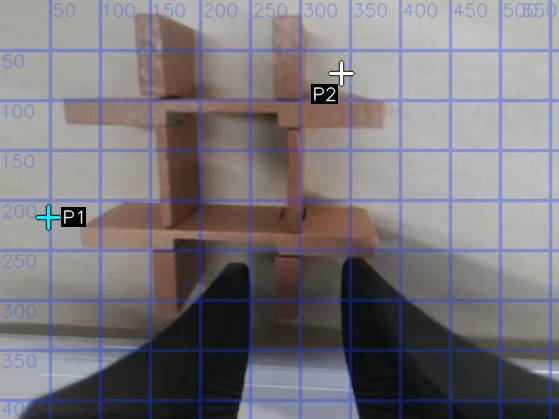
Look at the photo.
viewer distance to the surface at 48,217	13.5 cm
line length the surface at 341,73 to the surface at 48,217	9.9 cm
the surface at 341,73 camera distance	11.9 cm
